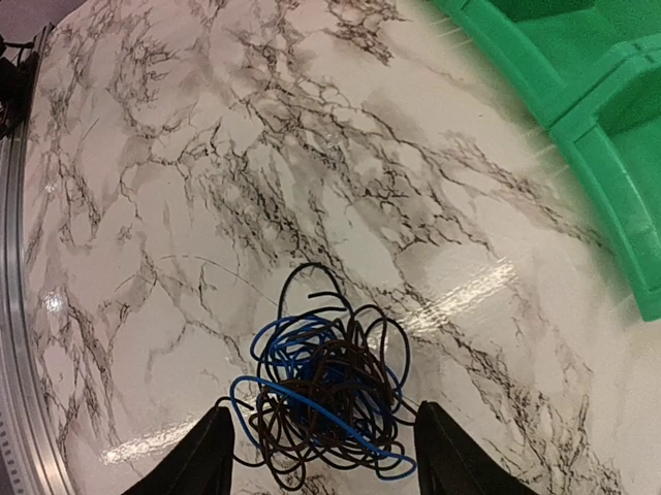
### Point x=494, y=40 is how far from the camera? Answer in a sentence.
Seen from the camera, point x=494, y=40 lies at a depth of 183 mm.

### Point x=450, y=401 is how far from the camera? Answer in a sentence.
Seen from the camera, point x=450, y=401 lies at a depth of 167 mm.

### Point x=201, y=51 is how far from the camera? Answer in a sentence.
Seen from the camera, point x=201, y=51 lies at a depth of 291 mm.

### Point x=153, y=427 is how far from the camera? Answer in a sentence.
Seen from the camera, point x=153, y=427 lies at a depth of 198 mm.

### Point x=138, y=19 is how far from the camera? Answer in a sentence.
Seen from the camera, point x=138, y=19 lies at a depth of 352 mm.

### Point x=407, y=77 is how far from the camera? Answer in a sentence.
Seen from the camera, point x=407, y=77 lies at a depth of 230 mm.

